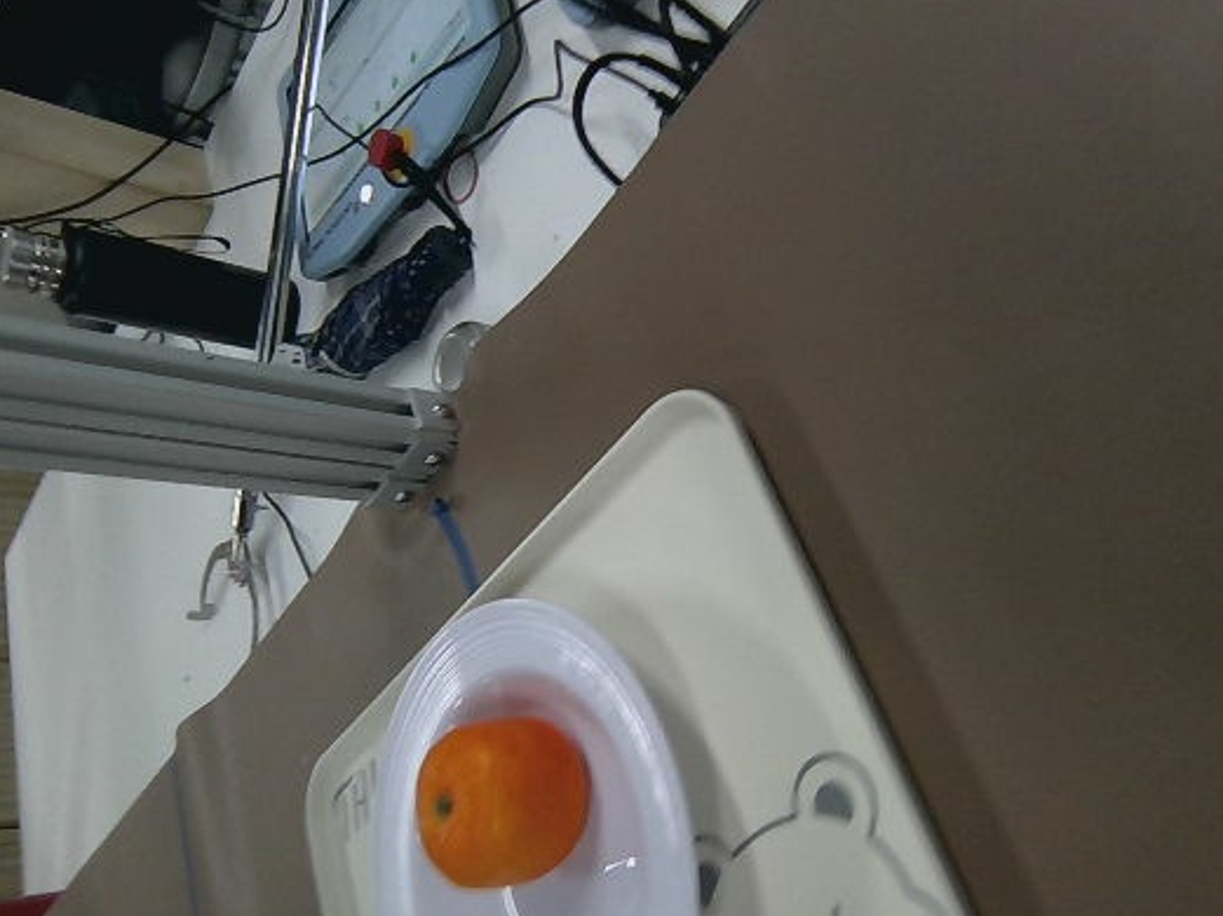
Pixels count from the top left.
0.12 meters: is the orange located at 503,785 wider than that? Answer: no
